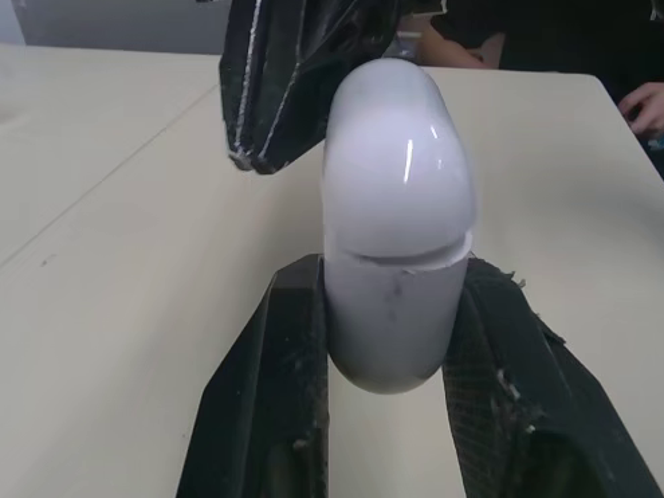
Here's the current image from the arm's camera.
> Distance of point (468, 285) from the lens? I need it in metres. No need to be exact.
0.08 metres
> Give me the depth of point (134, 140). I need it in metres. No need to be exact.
0.42 metres
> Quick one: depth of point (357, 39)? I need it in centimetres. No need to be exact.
9 centimetres
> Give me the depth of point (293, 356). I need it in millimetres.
65 millimetres
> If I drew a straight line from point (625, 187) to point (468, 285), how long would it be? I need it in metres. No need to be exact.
0.33 metres
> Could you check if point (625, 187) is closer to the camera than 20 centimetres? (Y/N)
N
